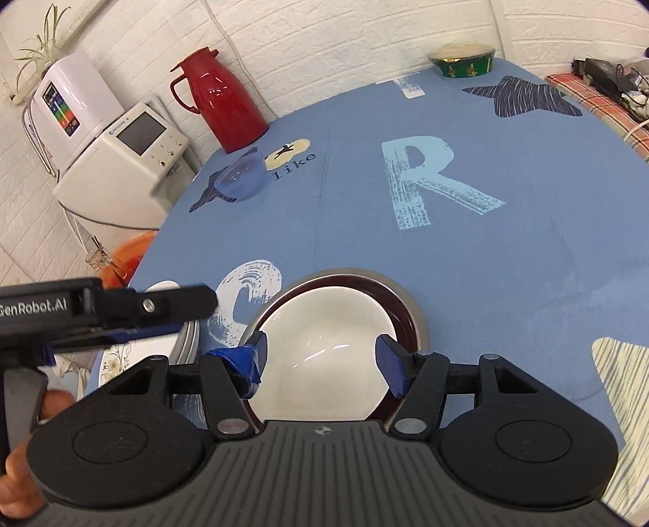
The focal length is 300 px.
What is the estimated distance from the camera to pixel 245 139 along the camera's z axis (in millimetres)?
727

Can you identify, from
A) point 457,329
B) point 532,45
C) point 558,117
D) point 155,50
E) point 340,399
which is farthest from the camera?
point 155,50

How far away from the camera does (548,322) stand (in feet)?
0.594

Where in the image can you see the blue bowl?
[242,179]

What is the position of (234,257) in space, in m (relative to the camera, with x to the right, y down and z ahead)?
(-0.124, -0.010, 0.406)

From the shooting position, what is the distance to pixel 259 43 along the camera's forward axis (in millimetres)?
628

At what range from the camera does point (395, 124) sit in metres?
0.476

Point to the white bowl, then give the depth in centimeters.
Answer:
(325, 345), 21.0 centimeters

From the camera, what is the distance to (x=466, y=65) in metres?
0.489

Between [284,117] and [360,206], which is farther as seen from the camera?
[284,117]

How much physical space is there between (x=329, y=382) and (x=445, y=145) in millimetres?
345

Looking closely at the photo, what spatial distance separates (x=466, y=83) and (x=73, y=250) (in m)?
1.335

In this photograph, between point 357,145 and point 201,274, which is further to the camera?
point 357,145

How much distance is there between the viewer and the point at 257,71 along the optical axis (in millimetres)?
689

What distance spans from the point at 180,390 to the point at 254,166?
500 mm

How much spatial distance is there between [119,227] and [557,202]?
1094 millimetres

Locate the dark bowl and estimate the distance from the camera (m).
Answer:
(406, 314), 0.193 m

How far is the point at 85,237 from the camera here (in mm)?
893

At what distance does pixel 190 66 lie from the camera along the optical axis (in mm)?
588

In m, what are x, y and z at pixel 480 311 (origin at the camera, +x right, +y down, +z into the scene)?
(0.123, 0.037, 0.216)
